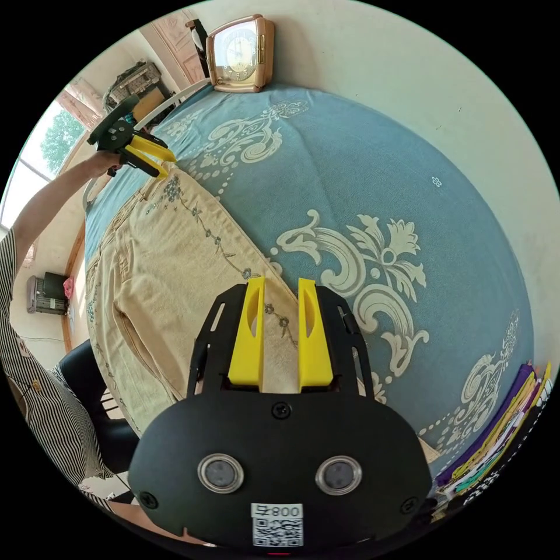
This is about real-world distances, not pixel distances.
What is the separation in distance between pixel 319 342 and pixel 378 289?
0.452 feet

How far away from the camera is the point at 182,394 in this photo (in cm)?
17.6

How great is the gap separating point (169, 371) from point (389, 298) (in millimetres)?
306

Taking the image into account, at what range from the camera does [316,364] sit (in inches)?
2.57

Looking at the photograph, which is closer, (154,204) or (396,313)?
(396,313)

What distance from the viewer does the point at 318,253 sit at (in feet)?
0.624

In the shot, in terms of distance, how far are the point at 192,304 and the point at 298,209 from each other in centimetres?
19.4

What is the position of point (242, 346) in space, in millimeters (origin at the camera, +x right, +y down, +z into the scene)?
(-19, 28, 71)

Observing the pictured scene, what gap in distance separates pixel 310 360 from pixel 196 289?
0.643 feet

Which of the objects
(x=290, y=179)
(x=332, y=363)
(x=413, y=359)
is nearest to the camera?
(x=332, y=363)

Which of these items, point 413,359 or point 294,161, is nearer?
point 413,359

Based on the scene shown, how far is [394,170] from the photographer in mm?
185

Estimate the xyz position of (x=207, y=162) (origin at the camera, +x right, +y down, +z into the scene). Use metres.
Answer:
(-0.149, -0.245, 0.252)

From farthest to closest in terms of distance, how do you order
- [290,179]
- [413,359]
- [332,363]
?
[290,179], [413,359], [332,363]

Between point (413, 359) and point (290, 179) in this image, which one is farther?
point (290, 179)

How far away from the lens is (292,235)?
0.652 feet

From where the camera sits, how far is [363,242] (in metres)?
0.182

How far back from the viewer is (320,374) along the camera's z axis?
6.2cm

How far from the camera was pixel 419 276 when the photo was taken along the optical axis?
16.3 cm

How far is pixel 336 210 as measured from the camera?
193 mm

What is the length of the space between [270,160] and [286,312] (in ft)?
0.796

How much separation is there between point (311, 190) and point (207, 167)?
21.3 cm

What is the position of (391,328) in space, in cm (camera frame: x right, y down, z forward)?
(12.8, 5.0, 16.3)
